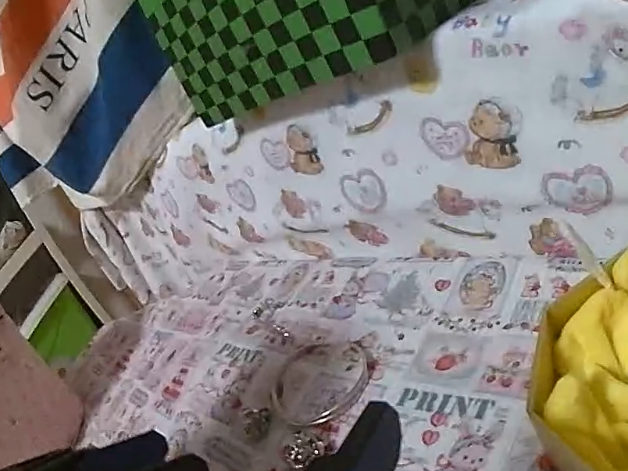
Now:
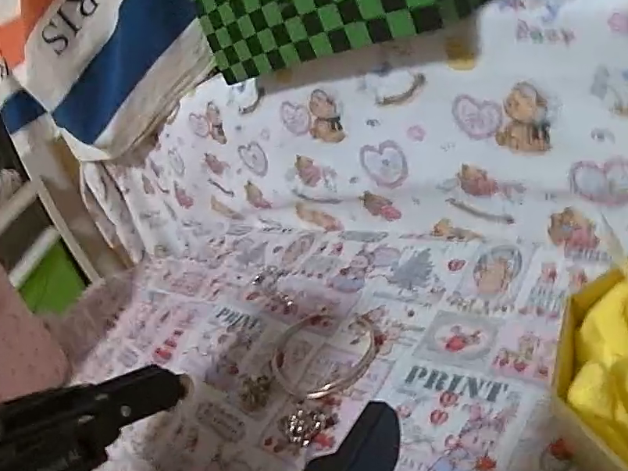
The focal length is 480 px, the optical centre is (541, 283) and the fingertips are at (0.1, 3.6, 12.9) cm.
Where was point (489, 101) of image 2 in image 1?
[454, 121]
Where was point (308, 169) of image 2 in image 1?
[293, 202]
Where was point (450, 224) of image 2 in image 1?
[434, 244]
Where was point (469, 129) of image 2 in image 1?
[438, 150]
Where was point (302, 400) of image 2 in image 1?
[301, 429]
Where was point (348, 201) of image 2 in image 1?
[336, 230]
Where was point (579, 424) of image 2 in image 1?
[557, 438]
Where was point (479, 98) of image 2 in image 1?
[444, 119]
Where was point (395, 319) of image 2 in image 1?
[386, 343]
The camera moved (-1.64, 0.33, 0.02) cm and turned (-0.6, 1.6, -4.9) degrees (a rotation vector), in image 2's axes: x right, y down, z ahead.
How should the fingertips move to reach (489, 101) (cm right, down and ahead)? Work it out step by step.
Same point in image 1: (454, 121)
Lens distortion: small
Corrected for the turn = (454, 121) rotated by (0.6, -1.6, 4.9) degrees = (454, 107)
Disparity in x = 454 - 489 = -35 px
Pixels from centre = 454 - 541 = -87 px
Depth = (focal length · move right - pixels from centre · move ahead) / disparity = (480 · (-1.64) - (-87) · 0.02) / (-35) = (-787.2 - (-1.74)) / (-35) = -785.46 / (-35) = 22.4 cm
Right of the camera ≈ -2.6 cm
Down from the camera ≈ -9.0 cm
Offset = (right, down, depth) - fingertips = (-2.6, -9.0, 22.4) - (0.1, 3.6, 12.9) = (-2.7, -12.6, 9.5) cm
Would the fingertips close on that exact spot? no
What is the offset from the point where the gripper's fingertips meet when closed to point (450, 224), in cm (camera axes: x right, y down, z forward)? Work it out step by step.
Same point in image 1: (434, 244)
Lens distortion: small
Corrected for the turn = (434, 244) rotated by (0.6, -1.6, 4.9) degrees = (424, 229)
Disparity in x = 424 - 450 = -26 px
Pixels from centre = 424 - 541 = -117 px
Depth = (focal length · move right - pixels from centre · move ahead) / disparity = (480 · (-1.64) - (-117) · 0.02) / (-26) = (-787.2 - (-2.34)) / (-26) = -784.86 / (-26) = 30.2 cm
Right of the camera ≈ -5.9 cm
Down from the camera ≈ -3.8 cm
Offset = (right, down, depth) - fingertips = (-5.9, -3.8, 30.2) - (0.1, 3.6, 12.9) = (-6.0, -7.4, 17.3) cm
Would the fingertips close on that exact spot? no
